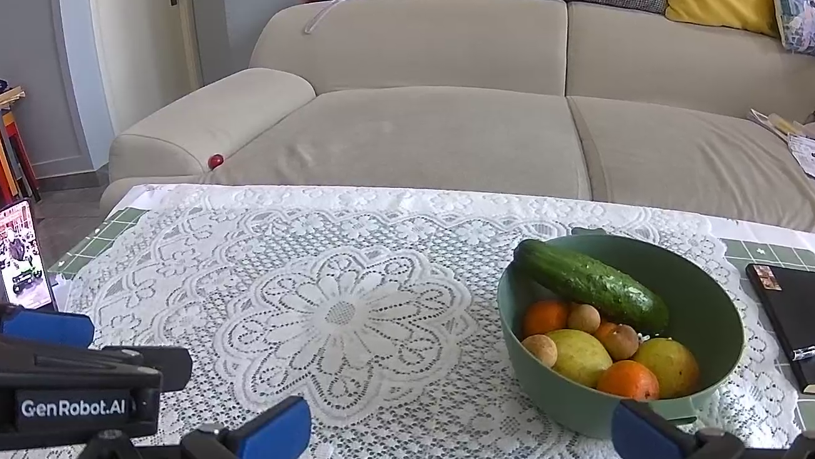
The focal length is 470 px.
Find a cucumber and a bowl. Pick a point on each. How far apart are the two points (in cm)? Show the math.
Cucumber: at (582, 279), depth ≈ 37.1 cm
Bowl: at (704, 322), depth ≈ 37.5 cm
Offset in the image plane ≈ 12.2 cm
Depth offset = 37.5 - 37.1 = 0.4 cm
Straight-line distance = √(offset in the image plane² + depth offset²) = √(12.2² + 0.4²) = 12.2 cm
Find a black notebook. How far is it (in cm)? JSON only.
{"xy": [808, 310], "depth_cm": 44.0}
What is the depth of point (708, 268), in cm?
53.0
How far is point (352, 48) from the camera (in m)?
1.258
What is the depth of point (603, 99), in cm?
113.3
